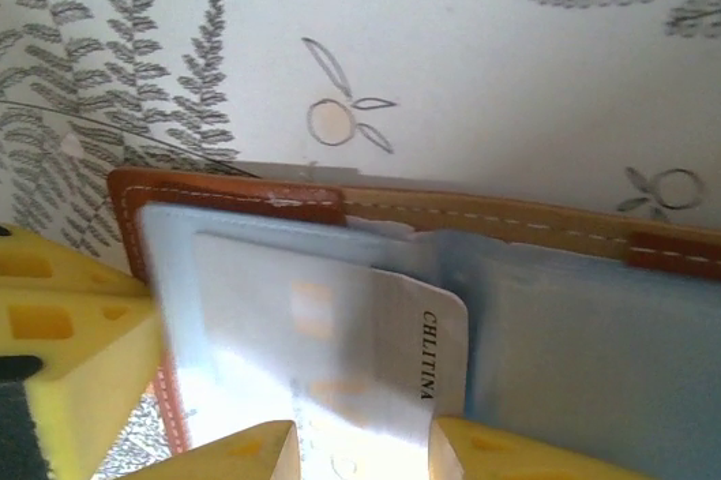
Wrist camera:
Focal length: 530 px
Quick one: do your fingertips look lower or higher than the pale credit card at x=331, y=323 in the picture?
Lower

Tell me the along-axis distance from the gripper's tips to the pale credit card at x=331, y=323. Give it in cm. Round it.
About 1 cm

